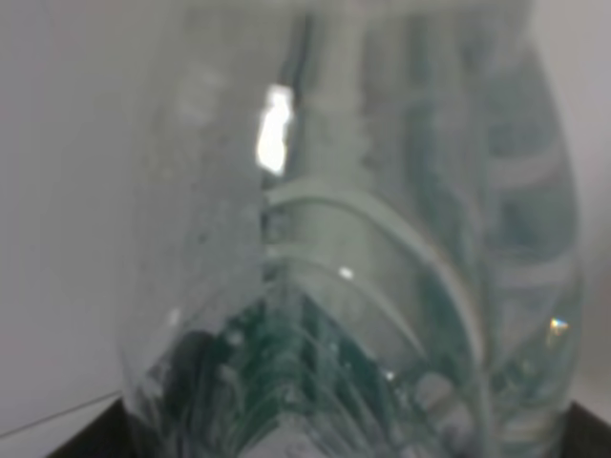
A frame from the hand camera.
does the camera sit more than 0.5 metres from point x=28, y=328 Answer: no
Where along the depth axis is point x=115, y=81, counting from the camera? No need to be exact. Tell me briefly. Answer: About 0.27 metres from the camera.
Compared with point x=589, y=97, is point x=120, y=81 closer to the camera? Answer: no
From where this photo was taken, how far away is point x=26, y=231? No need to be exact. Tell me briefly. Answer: Its depth is about 0.28 metres.
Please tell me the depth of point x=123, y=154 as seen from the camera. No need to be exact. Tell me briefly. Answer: It's 0.28 metres away.
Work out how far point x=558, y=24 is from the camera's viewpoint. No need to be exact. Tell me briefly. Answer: Its depth is about 0.21 metres.
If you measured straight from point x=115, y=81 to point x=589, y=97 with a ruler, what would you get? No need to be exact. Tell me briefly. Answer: Somewhere around 0.20 metres.
